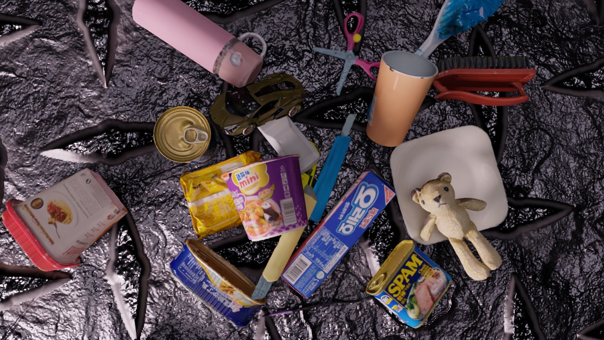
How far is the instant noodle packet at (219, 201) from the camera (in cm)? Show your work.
Edge pixels: (180, 183), (260, 155)
Real span ~ 13.0 cm
Span in the image = sqrt((260 - 180)**2 + (183 - 155)**2) = 85 px
Focal length ~ 430 px
Distance = focal length * real span / span in the image = 430 * 13.0 / 85 = 65.8 cm
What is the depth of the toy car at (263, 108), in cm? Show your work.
Edge pixels: (213, 122), (304, 87)
Real span ~ 14.2 cm
Span in the image = sqrt((304 - 213)**2 + (122 - 87)**2) = 97 px
Distance = focal length * real span / span in the image = 430 * 14.2 / 97 = 62.9 cm
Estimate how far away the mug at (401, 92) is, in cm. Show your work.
Edge pixels: (414, 53), (371, 140)
Real span ~ 13.9 cm
Span in the image = sqrt((414 - 371)**2 + (140 - 53)**2) = 97 px
Distance = focal length * real span / span in the image = 430 * 13.9 / 97 = 61.6 cm
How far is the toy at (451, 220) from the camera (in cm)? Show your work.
Edge pixels: (411, 191), (502, 262)
Real span ~ 16.4 cm
Span in the image = sqrt((502 - 411)**2 + (262 - 191)**2) = 115 px
Distance = focal length * real span / span in the image = 430 * 16.4 / 115 = 61.3 cm
